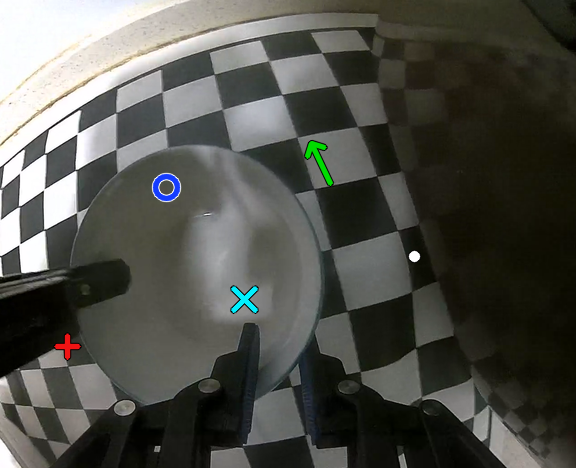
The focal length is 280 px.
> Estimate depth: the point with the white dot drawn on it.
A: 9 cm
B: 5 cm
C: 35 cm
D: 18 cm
D: 18 cm
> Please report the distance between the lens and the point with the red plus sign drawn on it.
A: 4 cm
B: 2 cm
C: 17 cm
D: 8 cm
C: 17 cm
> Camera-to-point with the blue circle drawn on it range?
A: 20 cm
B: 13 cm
B: 13 cm
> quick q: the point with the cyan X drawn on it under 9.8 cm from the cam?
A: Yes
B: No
B: No
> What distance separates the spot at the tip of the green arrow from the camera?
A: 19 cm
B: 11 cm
A: 19 cm
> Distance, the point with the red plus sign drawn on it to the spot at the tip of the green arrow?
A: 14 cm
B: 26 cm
B: 26 cm
